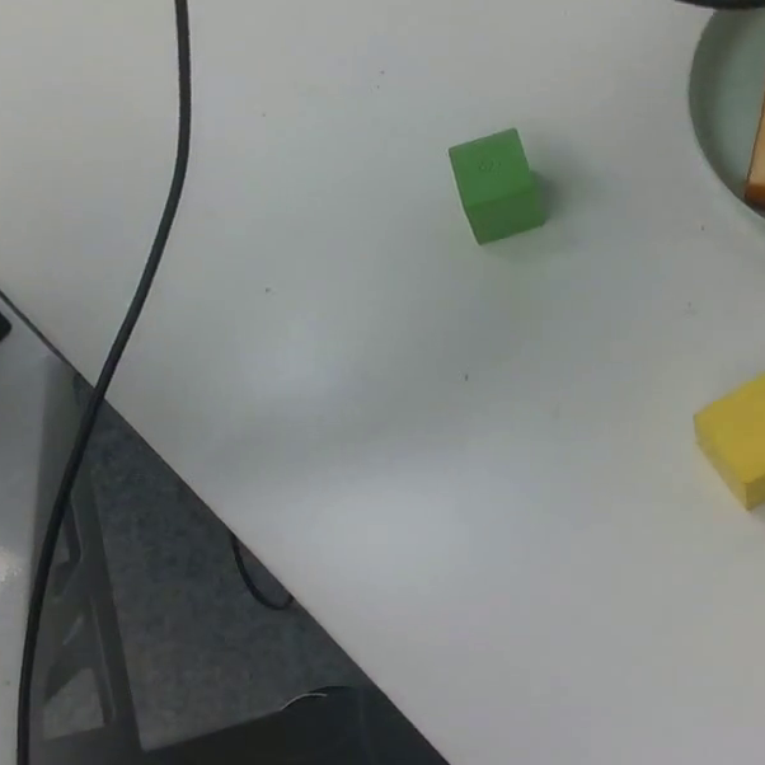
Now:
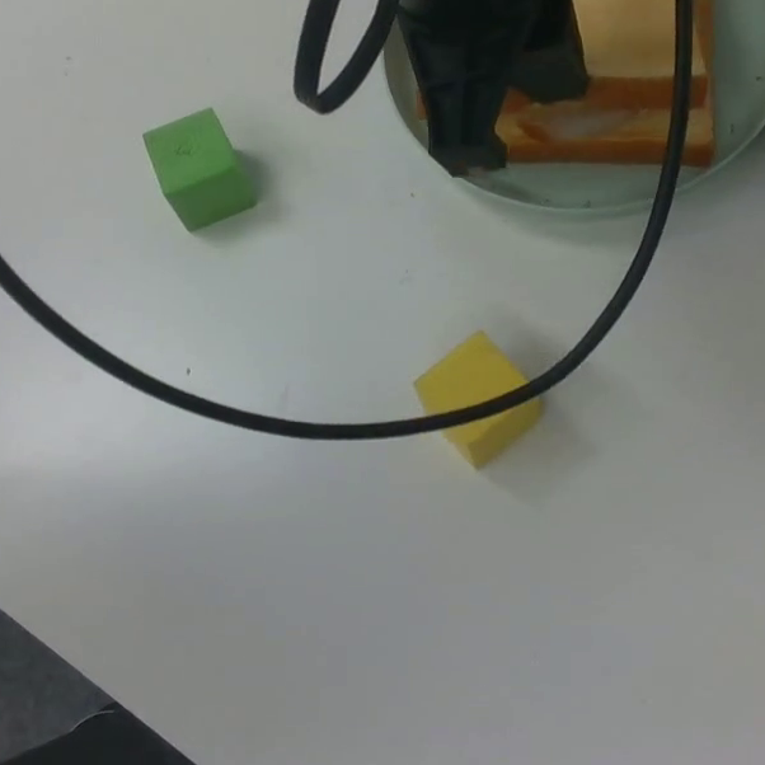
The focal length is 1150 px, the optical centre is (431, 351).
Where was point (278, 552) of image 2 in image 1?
[540, 563]
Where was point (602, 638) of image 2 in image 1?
out of view
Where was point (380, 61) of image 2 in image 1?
[683, 94]
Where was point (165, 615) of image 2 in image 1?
[426, 608]
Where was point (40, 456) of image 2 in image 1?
[323, 442]
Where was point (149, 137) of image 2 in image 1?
[454, 152]
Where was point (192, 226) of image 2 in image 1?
[483, 239]
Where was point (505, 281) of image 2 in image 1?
out of view
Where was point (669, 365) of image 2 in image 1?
out of view
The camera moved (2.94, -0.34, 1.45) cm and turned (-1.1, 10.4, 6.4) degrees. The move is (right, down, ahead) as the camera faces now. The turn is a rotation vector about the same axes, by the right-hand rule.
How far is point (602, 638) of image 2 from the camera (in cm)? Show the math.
Match in image 1: out of view, so can't triangulate
Depth ≈ 44.6 cm
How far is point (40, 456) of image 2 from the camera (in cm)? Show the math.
Match in image 1: (323, 442)
Lens distortion: small
Corrected for the turn = (323, 442) rotated by (1.1, -10.4, -6.4) degrees = (117, 446)
Shift in x = 117 - 40 = 77 px
Pixels from centre = 117 - 431 = -314 px
Depth = (focal length * move right - pixels from centre * move ahead) / shift = (1150 * 2.94 - (-314) * 1.45) / 77 = (3381 - (-455.3)) / 77 = 3836.3 / 77 = 49.8 cm
